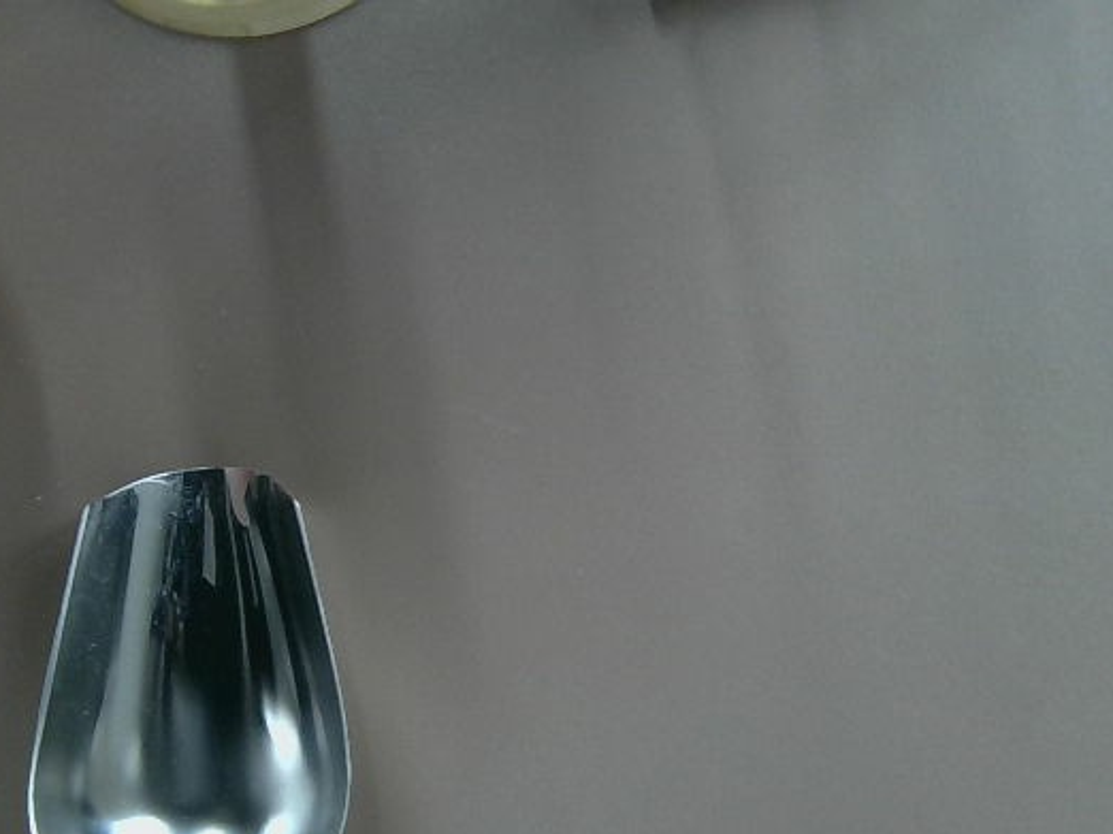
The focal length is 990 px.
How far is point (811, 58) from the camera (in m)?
0.330
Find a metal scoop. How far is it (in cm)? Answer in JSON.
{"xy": [188, 728], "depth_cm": 30.5}
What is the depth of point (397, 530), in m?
0.336
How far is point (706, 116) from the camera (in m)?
0.331
